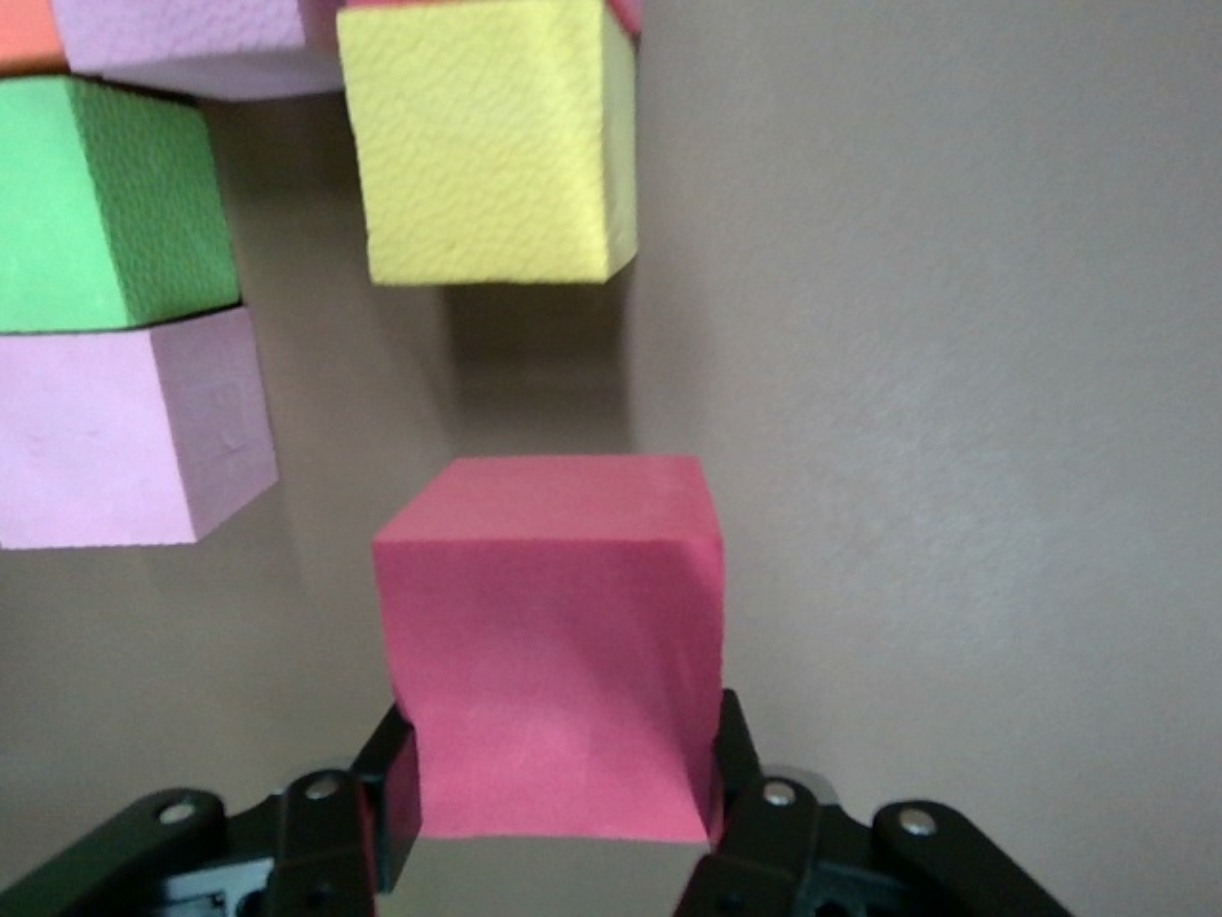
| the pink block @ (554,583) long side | 8.2 cm. |
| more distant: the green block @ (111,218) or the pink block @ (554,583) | The green block. |
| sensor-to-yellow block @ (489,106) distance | 16.4 cm. |
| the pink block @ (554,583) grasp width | 5.9 cm. |
